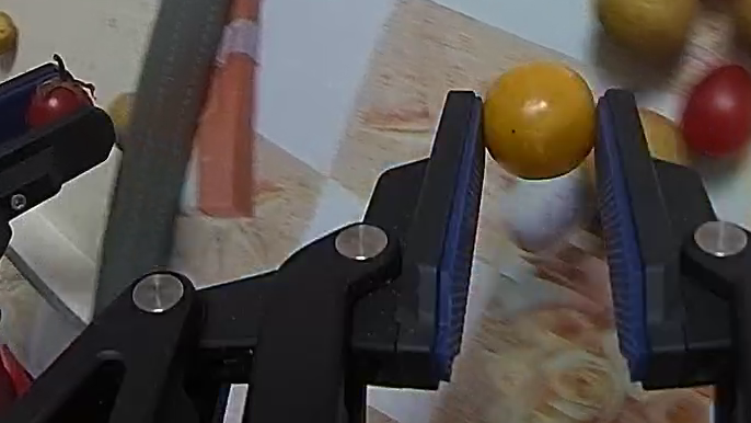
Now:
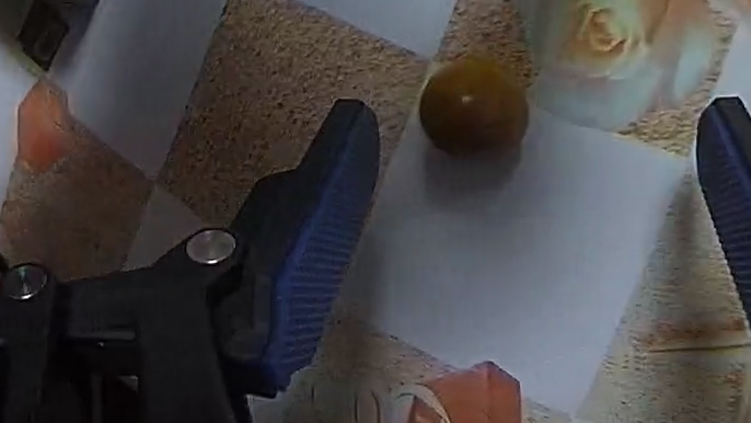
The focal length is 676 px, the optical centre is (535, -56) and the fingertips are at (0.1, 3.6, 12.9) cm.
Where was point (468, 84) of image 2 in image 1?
out of view
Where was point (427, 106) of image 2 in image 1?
out of view
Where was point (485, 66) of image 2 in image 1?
out of view
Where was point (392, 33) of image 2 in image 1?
[392, 412]
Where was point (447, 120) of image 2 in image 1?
out of view
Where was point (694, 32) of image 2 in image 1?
out of view
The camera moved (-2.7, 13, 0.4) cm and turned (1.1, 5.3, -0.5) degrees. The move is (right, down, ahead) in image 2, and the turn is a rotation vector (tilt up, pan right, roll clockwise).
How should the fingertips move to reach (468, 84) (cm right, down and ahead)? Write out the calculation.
Match in image 1: out of view, so can't triangulate
Depth by eye ≈ 13.6 cm
Right of the camera = (x - centre x) · depth / focal length = (468 - 535) · 13.6 / 676 = -1.3 cm
Down from the camera = (y - centre y) · depth / focal length = (84 - (-56)) · 13.6 / 676 = 2.8 cm
Offset = (right, down, depth) - fingertips = (-1.3, 2.8, 13.6) - (0.1, 3.6, 12.9) = (-1.4, -0.8, 0.7) cm
Between the fingers? maybe
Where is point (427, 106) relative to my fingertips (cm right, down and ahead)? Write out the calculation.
Match in image 1: out of view, so can't triangulate
Depth by eye ≈ 13.6 cm
Right of the camera = (x - centre x) · depth / focal length = (427 - 535) · 13.6 / 676 = -2.2 cm
Down from the camera = (y - centre y) · depth / focal length = (106 - (-56)) · 13.6 / 676 = 3.3 cm
Offset = (right, down, depth) - fingertips = (-2.2, 3.3, 13.6) - (0.1, 3.6, 12.9) = (-2.3, -0.3, 0.7) cm
Between the fingers? maybe
